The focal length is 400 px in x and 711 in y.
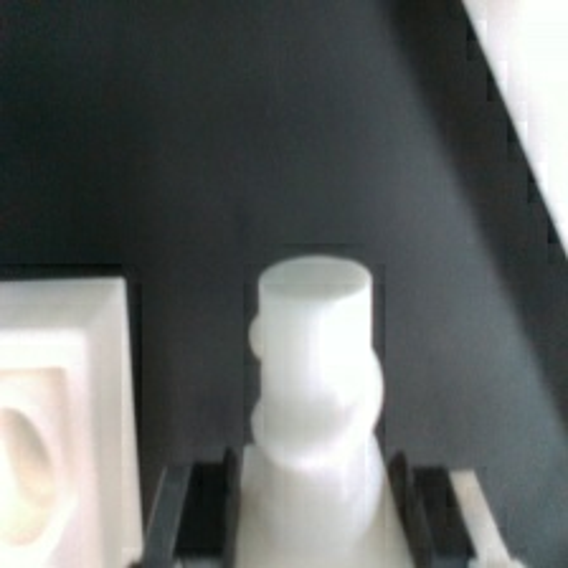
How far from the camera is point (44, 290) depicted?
5.21 inches

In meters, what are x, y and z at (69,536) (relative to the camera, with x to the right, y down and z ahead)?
(-0.064, 0.043, 0.118)

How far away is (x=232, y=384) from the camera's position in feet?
0.480

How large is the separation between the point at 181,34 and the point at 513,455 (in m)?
0.146

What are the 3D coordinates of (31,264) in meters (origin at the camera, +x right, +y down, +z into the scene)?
(-0.088, -0.003, 0.138)

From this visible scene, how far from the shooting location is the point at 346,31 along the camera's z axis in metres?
0.131

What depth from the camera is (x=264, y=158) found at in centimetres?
13.5

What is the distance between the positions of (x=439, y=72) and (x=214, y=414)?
10.3 cm

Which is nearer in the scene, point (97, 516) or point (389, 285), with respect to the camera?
point (97, 516)

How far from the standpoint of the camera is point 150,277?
14.0 centimetres

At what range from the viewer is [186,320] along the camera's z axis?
0.467 feet

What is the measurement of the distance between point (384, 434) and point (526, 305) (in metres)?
0.057

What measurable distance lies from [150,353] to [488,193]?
0.402 ft

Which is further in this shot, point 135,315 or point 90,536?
point 135,315

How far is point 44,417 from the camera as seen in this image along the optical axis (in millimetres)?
113

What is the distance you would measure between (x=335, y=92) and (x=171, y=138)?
5.6 cm

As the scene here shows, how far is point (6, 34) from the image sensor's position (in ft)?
0.419

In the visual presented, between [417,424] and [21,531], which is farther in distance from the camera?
[417,424]

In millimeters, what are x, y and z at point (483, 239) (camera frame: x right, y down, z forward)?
(68, -8, 141)

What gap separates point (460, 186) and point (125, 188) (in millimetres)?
114

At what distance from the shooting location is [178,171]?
0.443 ft
